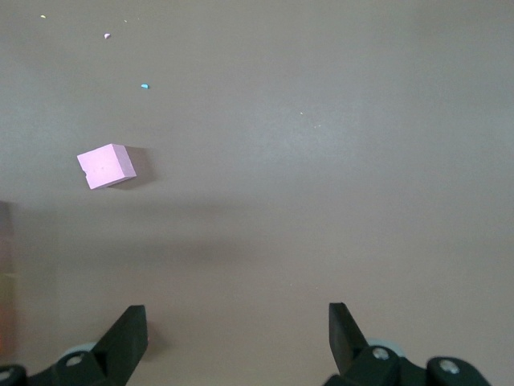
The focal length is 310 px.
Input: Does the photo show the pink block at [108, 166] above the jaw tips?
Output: yes
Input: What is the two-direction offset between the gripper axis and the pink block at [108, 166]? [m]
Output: left 0.236 metres / up 0.064 metres
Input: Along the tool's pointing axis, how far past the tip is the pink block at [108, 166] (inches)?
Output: 14.2 inches
